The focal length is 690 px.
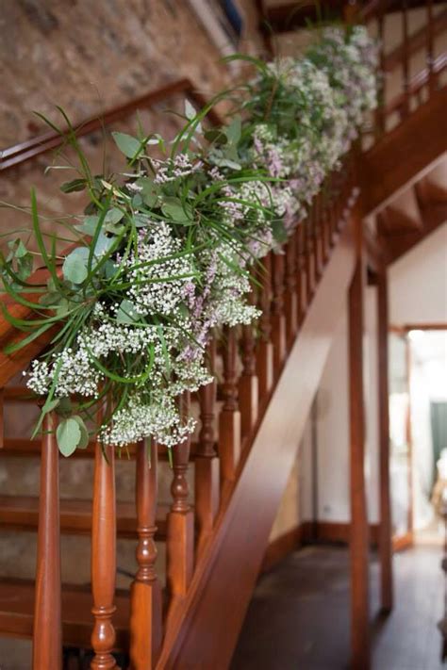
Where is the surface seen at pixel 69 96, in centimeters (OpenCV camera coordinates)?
(-74, -114, 329)

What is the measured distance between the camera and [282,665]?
11.6 feet

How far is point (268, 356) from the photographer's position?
2.09 m

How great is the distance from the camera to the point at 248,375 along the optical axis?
6.39 ft

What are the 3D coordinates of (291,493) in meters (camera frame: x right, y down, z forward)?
(0.63, 1.47, 6.40)

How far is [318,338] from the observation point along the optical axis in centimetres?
277

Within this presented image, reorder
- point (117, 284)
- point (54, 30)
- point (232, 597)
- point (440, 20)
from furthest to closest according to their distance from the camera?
1. point (440, 20)
2. point (54, 30)
3. point (232, 597)
4. point (117, 284)

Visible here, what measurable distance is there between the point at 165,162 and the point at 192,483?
1.32 metres

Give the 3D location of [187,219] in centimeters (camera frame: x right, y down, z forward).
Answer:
(-7, -21, 124)

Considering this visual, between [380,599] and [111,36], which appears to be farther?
[380,599]

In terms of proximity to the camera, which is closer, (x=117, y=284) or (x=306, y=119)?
(x=117, y=284)

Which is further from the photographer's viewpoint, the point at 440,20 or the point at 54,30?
the point at 440,20

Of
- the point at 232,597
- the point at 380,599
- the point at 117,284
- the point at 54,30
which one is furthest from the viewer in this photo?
the point at 380,599

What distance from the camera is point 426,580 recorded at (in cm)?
536

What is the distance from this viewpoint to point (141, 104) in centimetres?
339

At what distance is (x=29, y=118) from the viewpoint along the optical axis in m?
3.00

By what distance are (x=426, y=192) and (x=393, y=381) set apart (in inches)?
78.8

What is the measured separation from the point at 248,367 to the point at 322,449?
493cm

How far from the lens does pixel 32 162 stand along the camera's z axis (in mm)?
3018

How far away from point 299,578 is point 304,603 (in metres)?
0.67

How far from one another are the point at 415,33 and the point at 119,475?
541 centimetres

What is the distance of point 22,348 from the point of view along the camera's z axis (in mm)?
1067

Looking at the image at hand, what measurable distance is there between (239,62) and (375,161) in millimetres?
2334
